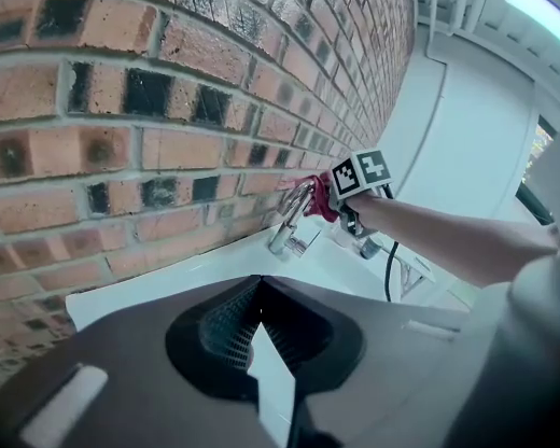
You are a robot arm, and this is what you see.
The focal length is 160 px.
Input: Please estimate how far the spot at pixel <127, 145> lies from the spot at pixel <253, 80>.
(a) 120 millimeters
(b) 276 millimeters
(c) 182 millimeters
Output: (c) 182 millimeters
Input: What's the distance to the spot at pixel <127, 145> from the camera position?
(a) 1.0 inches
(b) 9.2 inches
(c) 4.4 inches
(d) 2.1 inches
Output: (c) 4.4 inches
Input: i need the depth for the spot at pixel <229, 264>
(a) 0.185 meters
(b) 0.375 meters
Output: (b) 0.375 meters
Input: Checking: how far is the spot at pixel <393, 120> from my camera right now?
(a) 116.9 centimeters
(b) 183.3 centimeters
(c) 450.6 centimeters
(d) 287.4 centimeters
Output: (a) 116.9 centimeters
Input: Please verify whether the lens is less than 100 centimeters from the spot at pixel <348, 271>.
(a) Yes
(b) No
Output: (a) Yes
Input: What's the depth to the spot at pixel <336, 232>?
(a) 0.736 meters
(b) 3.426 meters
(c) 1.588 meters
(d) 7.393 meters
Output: (a) 0.736 meters
